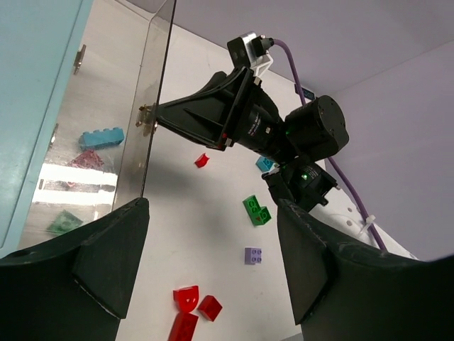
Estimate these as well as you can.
fingertip distance (the green lego at x=67, y=222) - 34.9 centimetres.
